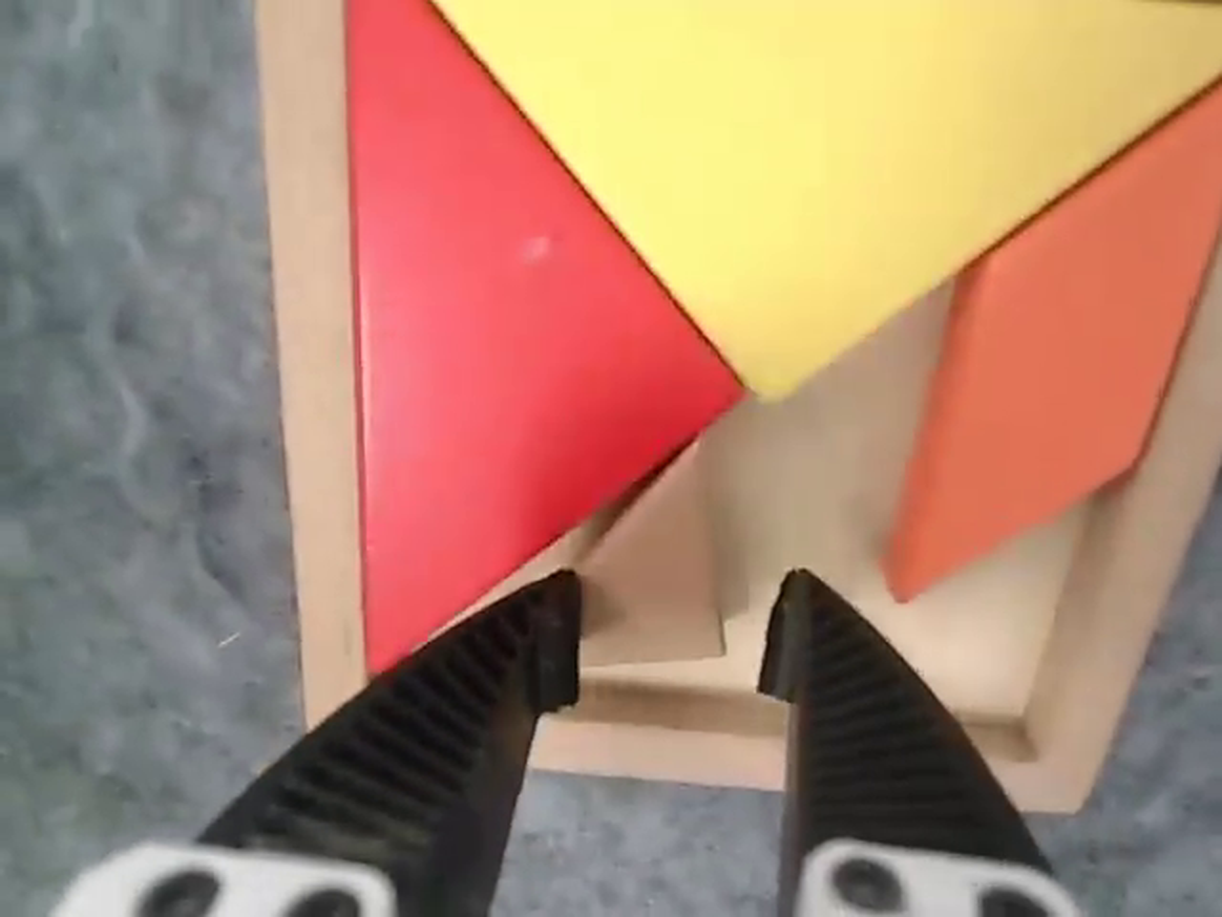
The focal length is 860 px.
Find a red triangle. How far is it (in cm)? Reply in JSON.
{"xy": [480, 383], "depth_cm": 10.8}
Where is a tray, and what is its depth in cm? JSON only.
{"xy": [308, 383], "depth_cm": 11.0}
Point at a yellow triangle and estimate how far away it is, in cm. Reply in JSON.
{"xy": [821, 155], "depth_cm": 9.8}
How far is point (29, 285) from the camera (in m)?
0.115
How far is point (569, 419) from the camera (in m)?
0.110
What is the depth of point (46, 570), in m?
0.130
